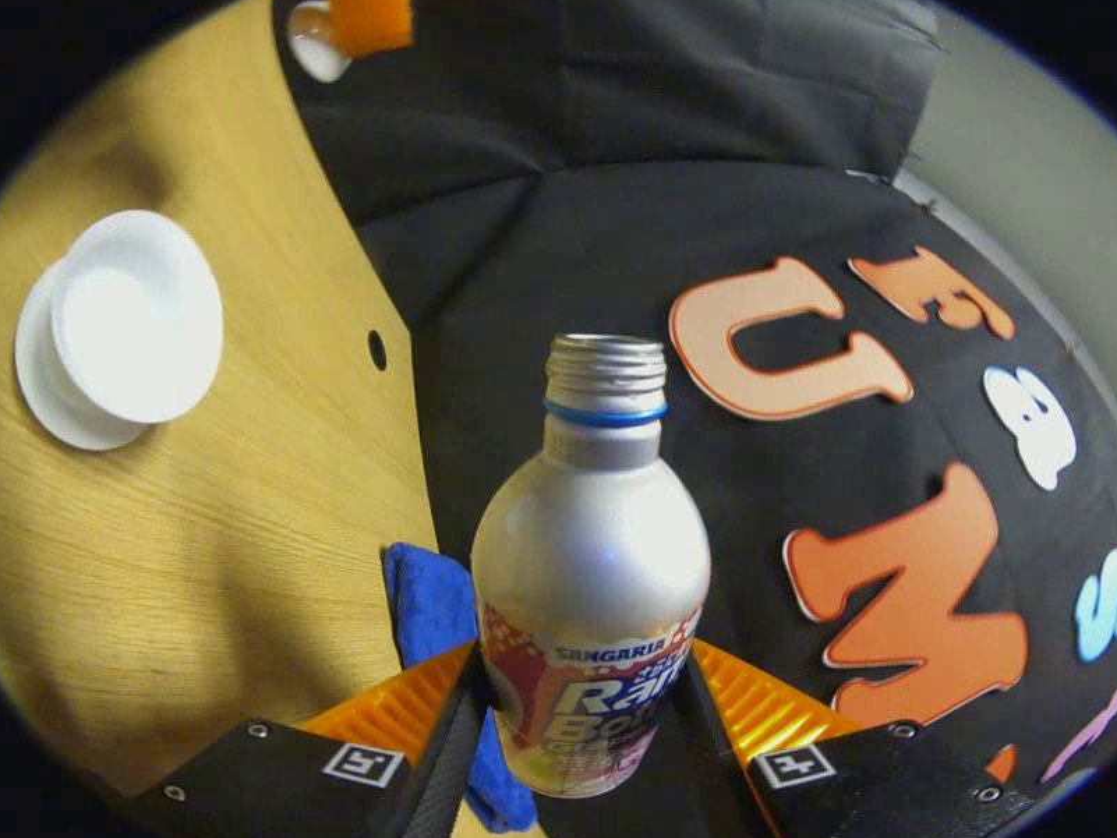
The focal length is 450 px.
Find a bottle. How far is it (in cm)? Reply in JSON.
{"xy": [587, 568], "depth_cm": 8.6}
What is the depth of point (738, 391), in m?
0.472
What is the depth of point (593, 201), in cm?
64.9
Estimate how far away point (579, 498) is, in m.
0.091
